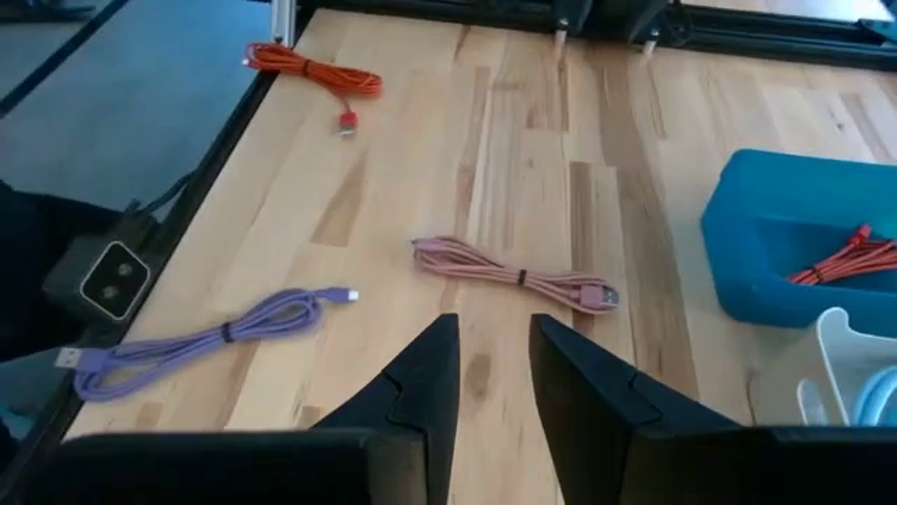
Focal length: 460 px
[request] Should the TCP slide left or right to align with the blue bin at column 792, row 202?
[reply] right
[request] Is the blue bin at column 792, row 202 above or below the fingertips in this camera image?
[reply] above
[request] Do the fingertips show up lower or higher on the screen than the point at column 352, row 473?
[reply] higher
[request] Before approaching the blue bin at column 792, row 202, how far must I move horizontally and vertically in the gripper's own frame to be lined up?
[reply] right 272 millimeters, down 38 millimeters
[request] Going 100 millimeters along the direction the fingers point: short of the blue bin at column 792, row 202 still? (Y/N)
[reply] Y
